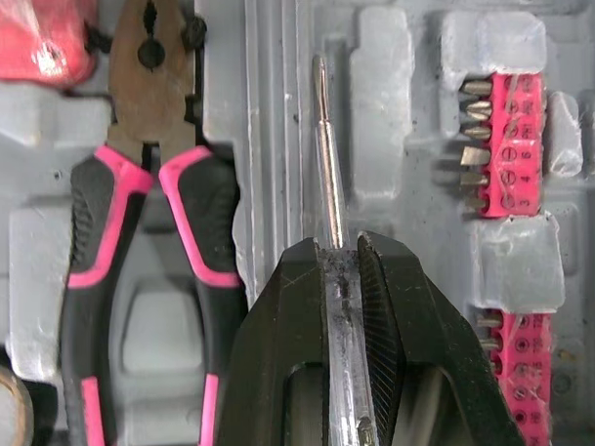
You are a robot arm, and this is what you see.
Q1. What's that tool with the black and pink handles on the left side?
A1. A pair of pliers

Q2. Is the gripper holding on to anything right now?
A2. Yes, it has a thin screwdriver with a clear handle between its black fingers.

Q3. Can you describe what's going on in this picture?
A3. A black gripper is over a grey molded plastic tool case, with a slim metal-shafted tool between its fingers. Pliers with black and pink handles lie on the left, and pink holders full of metal bits sit on the right. Something pinkish-red in clear plastic is partly visible in the top left corner.

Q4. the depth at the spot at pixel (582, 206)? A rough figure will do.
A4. 5 in

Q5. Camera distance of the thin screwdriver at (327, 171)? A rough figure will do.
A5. 4 in

